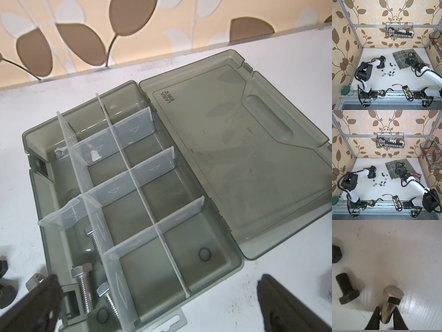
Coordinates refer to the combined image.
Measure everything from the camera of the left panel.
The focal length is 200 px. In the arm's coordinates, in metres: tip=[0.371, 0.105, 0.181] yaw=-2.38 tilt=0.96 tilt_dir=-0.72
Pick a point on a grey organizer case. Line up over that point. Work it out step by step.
Grey organizer case: at (36, 184)
Where the gripper would land: (174, 285)
Gap right in the picture ≈ -0.184 m
Gap up in the picture ≈ 0.116 m
Picture right, in the arm's axes = (cos(yaw), sin(yaw)) = (cos(-2.38), sin(-2.38)) = (-0.724, -0.690)
Picture up, in the arm's axes = (-sin(yaw), cos(yaw)) = (0.690, -0.724)
Move = gap right · picture right + gap up · picture up = -0.184 · (-0.724, -0.690) + 0.116 · (0.690, -0.724) = (0.213, 0.043) m
Goal = tip + move = (0.371, 0.105) + (0.213, 0.043) = (0.584, 0.148) m
Distance to move = √(0.213² + 0.043²) = 0.217 m
Lined up before moving (within 0.02 m)? 0.217 ≥ 0.02, so no
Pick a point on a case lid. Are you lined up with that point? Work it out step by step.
Case lid: at (252, 153)
Where the gripper would land: (174, 285)
Gap right in the picture ≈ 0.125 m
Gap up in the picture ≈ 0.164 m
Picture right, in the arm's axes = (cos(yaw), sin(yaw)) = (cos(-2.38), sin(-2.38)) = (-0.724, -0.690)
Picture up, in the arm's axes = (-sin(yaw), cos(yaw)) = (0.690, -0.724)
Move = gap right · picture right + gap up · picture up = 0.125 · (-0.724, -0.690) + 0.164 · (0.690, -0.724) = (0.023, -0.205) m
Goal = tip + move = (0.371, 0.105) + (0.023, -0.205) = (0.394, -0.100) m
Distance to move = √(0.023² + (-0.205)²) = 0.206 m
Lined up (within 0.02 m)? 0.206 ≥ 0.02, so no
